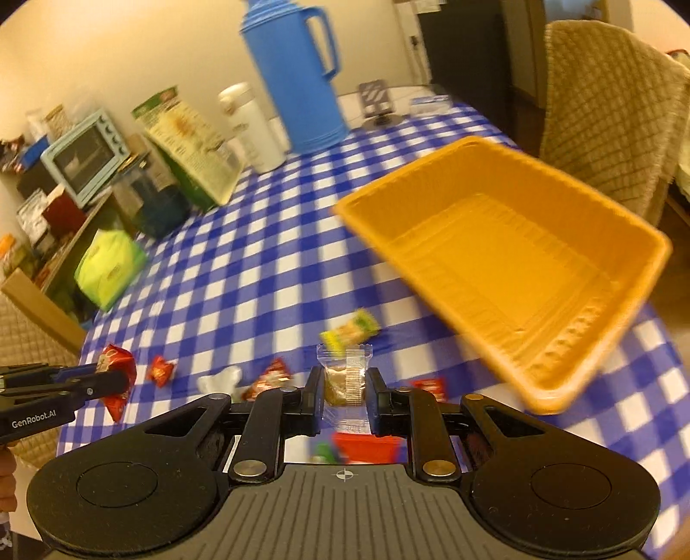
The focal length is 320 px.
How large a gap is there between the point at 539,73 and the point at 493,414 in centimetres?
302.2

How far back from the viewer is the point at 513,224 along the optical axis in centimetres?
32.6

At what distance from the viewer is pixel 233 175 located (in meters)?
0.614

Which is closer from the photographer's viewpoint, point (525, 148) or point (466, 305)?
point (466, 305)

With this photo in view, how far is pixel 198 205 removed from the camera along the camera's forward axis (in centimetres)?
55.6

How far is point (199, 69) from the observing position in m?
0.958

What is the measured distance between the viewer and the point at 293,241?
414mm

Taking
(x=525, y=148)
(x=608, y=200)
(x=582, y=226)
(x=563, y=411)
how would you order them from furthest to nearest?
(x=525, y=148), (x=582, y=226), (x=608, y=200), (x=563, y=411)

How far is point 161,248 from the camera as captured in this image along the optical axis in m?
0.543

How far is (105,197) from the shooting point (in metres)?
0.929

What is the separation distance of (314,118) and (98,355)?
0.573 meters

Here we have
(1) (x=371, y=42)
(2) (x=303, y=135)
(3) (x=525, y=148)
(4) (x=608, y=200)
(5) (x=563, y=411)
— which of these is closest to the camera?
(5) (x=563, y=411)

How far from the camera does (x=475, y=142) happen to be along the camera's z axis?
1.117 ft

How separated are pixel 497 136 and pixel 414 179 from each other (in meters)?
0.258

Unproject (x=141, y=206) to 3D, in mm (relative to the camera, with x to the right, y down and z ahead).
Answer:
(-395, -178, 520)

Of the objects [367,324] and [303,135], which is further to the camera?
[303,135]

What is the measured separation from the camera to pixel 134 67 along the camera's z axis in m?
0.872

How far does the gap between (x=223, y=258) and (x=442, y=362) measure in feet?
1.111

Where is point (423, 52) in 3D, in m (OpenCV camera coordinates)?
(0.245, -0.760, 0.764)

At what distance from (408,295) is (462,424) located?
23.1cm

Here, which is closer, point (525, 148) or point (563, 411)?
point (563, 411)

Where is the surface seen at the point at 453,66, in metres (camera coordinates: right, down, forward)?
(0.339, -0.722, 0.773)

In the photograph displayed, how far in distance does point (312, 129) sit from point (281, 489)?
0.623m
